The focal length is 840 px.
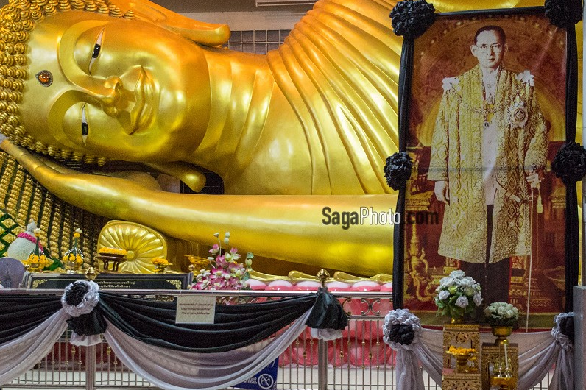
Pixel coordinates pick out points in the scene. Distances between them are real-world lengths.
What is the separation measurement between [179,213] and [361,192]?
158 centimetres

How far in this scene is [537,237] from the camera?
4.59 meters

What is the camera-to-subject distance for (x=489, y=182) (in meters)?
4.66

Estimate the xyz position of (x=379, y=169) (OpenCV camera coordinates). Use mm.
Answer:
(751, -220, 7251)

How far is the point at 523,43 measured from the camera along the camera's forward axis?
4.70 meters

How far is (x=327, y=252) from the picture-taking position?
6.85m

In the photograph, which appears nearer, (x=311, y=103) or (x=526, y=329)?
(x=526, y=329)

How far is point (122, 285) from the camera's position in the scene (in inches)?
238

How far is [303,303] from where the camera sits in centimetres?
475

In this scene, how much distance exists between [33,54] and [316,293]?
435cm

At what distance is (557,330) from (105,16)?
534cm

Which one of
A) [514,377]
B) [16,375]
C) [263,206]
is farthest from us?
[263,206]

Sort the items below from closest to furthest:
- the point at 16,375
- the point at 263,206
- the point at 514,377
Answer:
1. the point at 514,377
2. the point at 16,375
3. the point at 263,206

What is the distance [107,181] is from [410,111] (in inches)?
152

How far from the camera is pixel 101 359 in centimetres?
636

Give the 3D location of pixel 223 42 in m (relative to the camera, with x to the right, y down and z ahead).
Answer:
(-0.65, -1.45, 8.15)

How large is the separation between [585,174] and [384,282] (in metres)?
2.42

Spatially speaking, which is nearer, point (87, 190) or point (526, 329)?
point (526, 329)

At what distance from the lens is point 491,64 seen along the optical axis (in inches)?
186

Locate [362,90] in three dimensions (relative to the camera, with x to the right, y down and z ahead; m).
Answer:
(0.62, -0.92, 7.40)

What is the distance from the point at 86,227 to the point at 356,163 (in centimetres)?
300

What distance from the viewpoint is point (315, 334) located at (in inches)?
186
